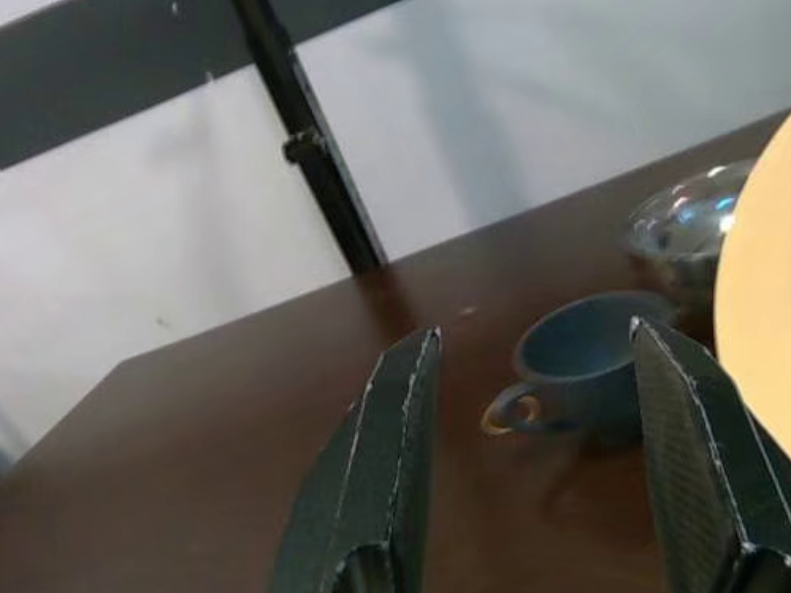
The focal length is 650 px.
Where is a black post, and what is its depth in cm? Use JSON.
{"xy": [309, 149], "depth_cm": 83.6}
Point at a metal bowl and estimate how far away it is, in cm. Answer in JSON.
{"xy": [676, 230], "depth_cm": 47.9}
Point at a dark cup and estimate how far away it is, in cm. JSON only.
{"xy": [574, 379], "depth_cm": 33.9}
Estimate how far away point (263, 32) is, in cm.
79.8
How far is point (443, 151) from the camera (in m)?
0.874
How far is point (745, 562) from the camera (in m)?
0.066
